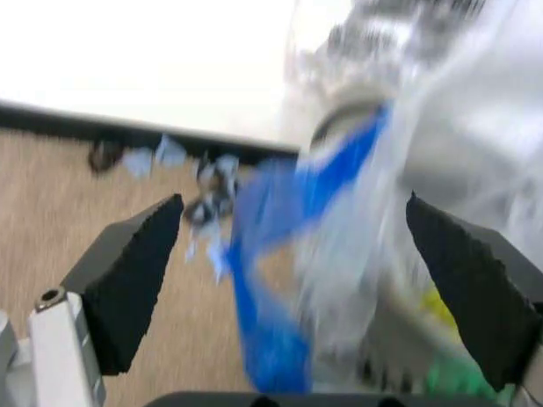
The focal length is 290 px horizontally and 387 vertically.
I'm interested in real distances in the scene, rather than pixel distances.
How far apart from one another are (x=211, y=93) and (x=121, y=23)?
16.3 centimetres

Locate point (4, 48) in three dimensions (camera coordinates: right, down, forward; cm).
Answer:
(-44.5, -19.3, 47.0)

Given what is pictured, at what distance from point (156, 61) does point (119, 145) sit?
0.165 meters

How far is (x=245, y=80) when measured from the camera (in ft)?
1.702

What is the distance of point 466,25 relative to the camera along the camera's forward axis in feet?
1.397

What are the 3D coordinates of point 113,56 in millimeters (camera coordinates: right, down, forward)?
(-272, -189, 486)

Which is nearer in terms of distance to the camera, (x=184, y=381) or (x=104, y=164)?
(x=184, y=381)

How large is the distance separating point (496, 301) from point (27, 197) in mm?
626

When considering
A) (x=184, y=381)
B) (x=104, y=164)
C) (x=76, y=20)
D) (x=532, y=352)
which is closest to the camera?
(x=532, y=352)

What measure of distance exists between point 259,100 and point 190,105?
0.132 meters

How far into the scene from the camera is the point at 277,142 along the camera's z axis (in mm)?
592

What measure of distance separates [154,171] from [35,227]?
19.9 cm

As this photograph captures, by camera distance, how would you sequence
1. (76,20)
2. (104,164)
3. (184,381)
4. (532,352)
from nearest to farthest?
1. (532,352)
2. (184,381)
3. (76,20)
4. (104,164)

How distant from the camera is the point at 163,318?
1.359 feet

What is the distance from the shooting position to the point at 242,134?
0.576 m

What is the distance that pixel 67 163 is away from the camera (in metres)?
0.535

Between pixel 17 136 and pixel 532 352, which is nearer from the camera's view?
pixel 532 352

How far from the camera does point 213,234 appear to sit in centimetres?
50.5

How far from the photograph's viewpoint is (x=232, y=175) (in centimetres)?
57.8

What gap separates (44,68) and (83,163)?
0.443ft

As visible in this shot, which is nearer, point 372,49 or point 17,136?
point 372,49

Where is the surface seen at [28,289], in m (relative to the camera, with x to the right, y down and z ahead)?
(-0.348, 0.092, 0.401)

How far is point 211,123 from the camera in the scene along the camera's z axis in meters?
0.560
